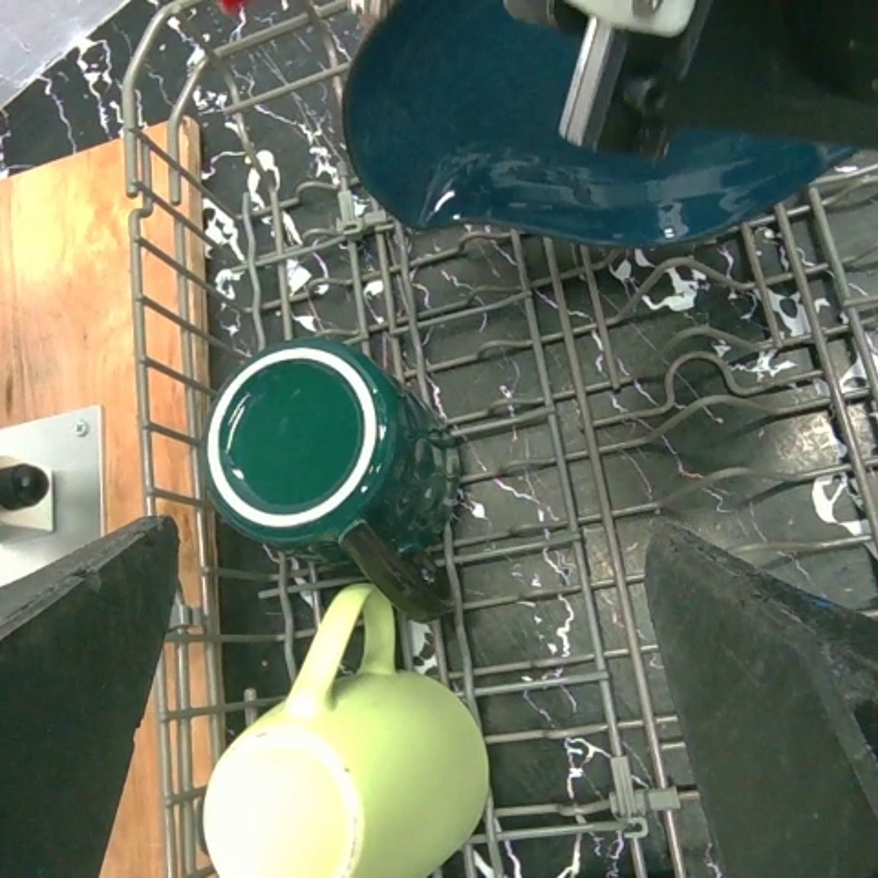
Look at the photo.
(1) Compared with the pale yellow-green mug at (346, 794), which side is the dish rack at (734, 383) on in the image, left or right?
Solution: Right
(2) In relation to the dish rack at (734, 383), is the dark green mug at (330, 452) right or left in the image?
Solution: Left
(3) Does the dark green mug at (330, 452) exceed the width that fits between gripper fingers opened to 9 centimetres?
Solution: No
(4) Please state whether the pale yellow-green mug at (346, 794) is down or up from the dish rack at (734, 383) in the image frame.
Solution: Down
